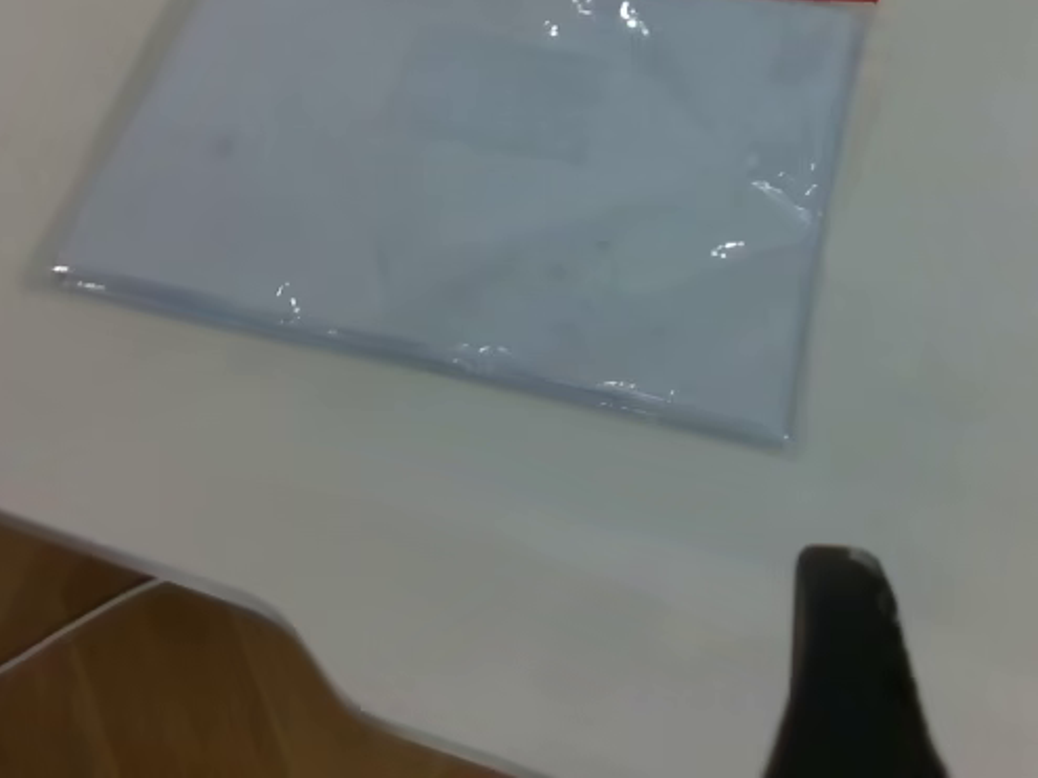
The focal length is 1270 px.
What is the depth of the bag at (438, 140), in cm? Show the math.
Real size ≈ 31.3 cm
Opposite edges: (130, 79), (826, 218)
Size in the image = √((826 − 130)² + (218 − 79)²) = 710 px
Depth = focal length × real size ÷ size in the image = 1270 × 31.3 ÷ 710 = 56.0 cm
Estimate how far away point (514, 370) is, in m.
0.508
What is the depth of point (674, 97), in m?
0.585
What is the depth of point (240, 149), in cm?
55.3
